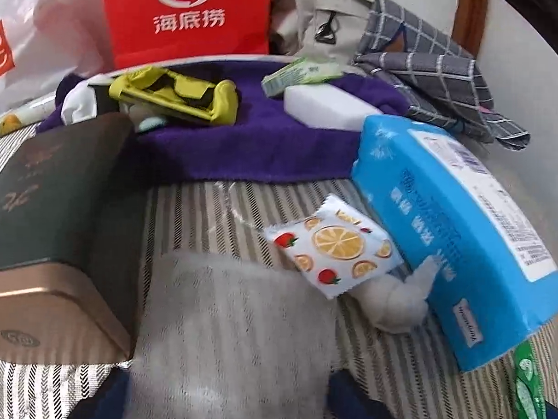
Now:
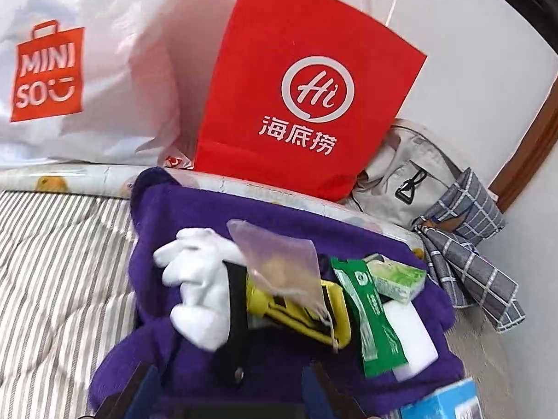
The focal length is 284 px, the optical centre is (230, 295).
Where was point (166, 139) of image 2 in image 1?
[91, 67]
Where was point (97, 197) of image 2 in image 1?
[41, 121]
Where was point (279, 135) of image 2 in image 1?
[172, 27]
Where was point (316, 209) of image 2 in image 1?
[216, 58]
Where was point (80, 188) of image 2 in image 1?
[28, 118]
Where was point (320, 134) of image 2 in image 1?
[207, 12]
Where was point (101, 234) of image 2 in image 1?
hidden
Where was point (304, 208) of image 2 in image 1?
[203, 60]
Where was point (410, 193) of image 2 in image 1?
[331, 35]
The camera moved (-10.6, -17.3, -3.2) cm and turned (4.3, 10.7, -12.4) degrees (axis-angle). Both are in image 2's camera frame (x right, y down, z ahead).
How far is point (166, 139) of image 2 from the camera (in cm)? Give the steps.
In image 1: (91, 67)
Lens distortion: too large to triangulate
Estimated depth: about 29.6 cm
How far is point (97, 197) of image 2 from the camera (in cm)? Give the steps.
In image 1: (41, 121)
Lens distortion: too large to triangulate
Estimated depth: about 28.2 cm
